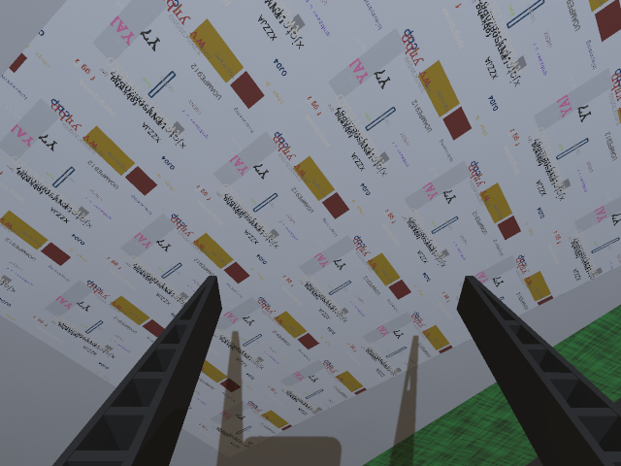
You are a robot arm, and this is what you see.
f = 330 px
Pixel x=141, y=181 lies at roughly 126 mm from the camera.
Between pixel x=16, y=449 and pixel x=25, y=255, the nearer to the camera turns out to be pixel x=25, y=255.
Measured from the camera, the closer of pixel x=448, y=331 and pixel x=30, y=263 is pixel x=30, y=263.
